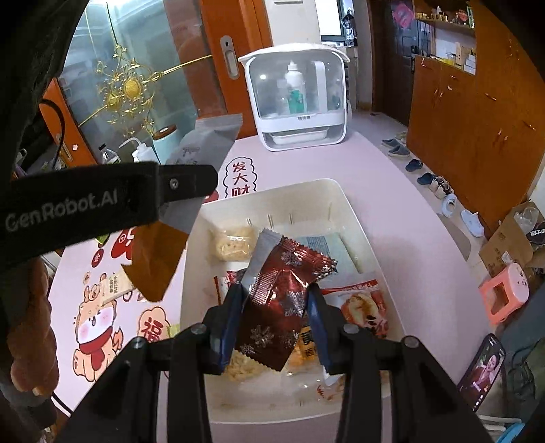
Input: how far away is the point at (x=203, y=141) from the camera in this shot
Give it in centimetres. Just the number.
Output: 11.4
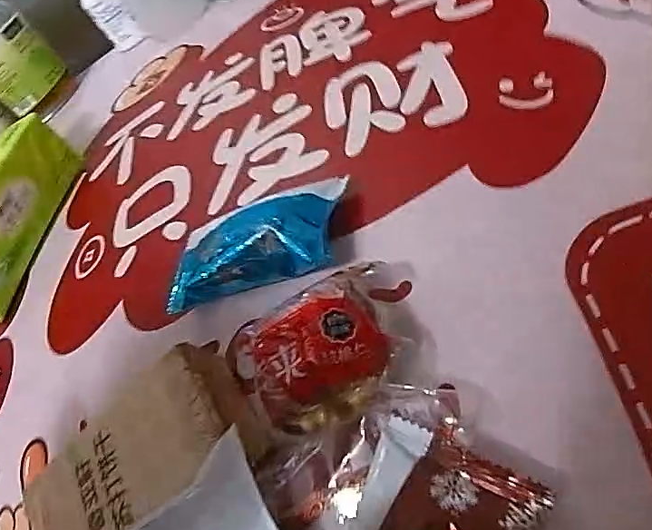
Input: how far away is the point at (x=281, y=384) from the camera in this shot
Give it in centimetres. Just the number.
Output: 16.4
